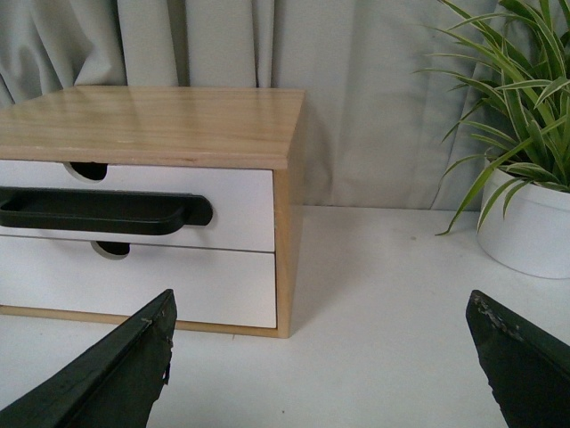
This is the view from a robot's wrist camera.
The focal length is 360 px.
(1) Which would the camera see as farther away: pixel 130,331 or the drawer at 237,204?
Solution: the drawer at 237,204
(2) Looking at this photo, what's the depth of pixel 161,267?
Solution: approximately 34.2 centimeters
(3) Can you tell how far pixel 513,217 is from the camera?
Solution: approximately 45.2 centimeters
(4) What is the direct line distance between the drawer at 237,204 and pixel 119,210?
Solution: approximately 9.7 centimeters
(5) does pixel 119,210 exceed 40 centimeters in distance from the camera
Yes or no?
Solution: no
